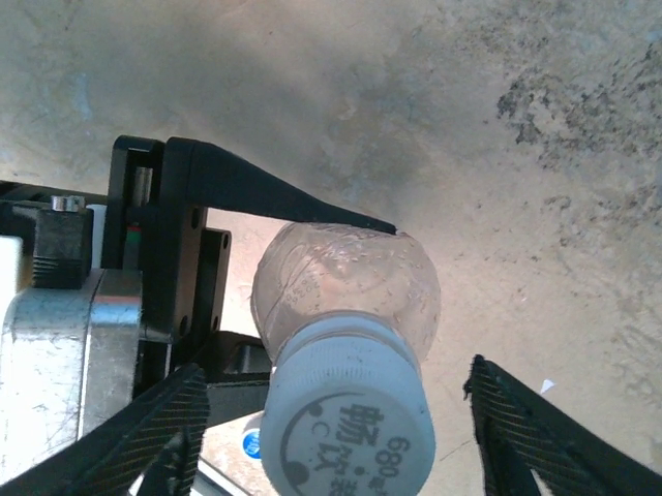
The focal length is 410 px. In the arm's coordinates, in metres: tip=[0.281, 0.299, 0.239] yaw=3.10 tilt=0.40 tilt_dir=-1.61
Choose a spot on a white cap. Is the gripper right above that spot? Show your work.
White cap: pixel (345, 429)
Where the gripper would land: (337, 383)
Gap right in the picture ≈ 0.002 m
Gap up in the picture ≈ 0.006 m (as if seen from straight overhead; perspective puts the point's pixel below the landing spot)
Picture right, in the arm's axes = (cos(yaw), sin(yaw)) = (cos(3.10), sin(3.10)) = (-0.999, 0.042)
Picture up, in the arm's axes = (-sin(yaw), cos(yaw)) = (-0.042, -0.999)
Move = gap right × picture right + gap up × picture up = 0.002 × (-0.999, 0.042) + 0.006 × (-0.042, -0.999) = (-0.002, -0.006) m
Goal = tip + move = (0.281, 0.299) + (-0.002, -0.006) = (0.279, 0.293) m
Distance to move = √((-0.002)² + (-0.006)²) = 0.006 m
Lined up (within 0.02 m)? 0.006 < 0.02, so yes
